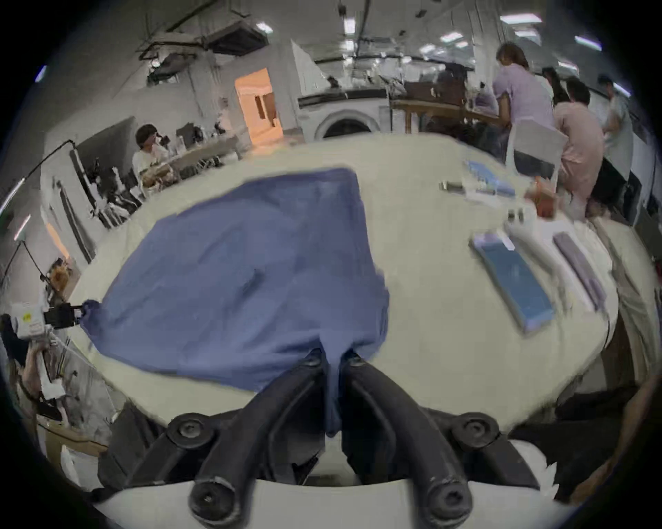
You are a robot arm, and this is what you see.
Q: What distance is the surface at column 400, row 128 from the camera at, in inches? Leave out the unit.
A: 42.1
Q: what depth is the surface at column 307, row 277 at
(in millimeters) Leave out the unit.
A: 209
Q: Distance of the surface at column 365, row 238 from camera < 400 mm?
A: Yes
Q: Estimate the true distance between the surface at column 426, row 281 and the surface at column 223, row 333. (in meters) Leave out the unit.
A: 0.232
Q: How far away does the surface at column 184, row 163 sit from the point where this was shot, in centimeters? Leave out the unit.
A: 103.9
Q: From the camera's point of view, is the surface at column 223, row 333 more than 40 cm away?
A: No
